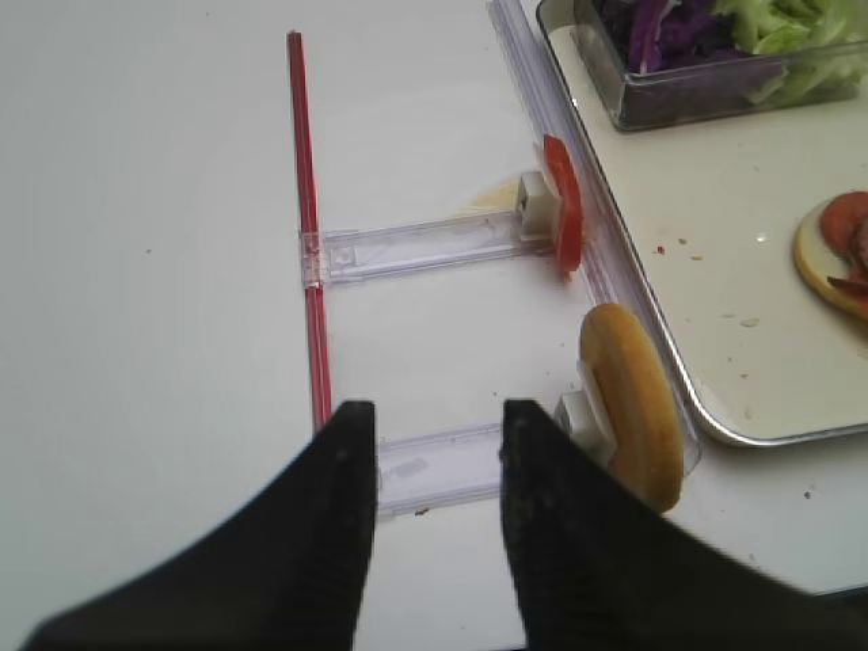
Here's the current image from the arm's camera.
What's the horizontal offset of the tomato slice near 567,238 from the tool tip in this view?
=> Right: 73 millimetres.
how far is the tomato slice near 567,238 in front of gripper along the direction its pointing
=> 243 millimetres.
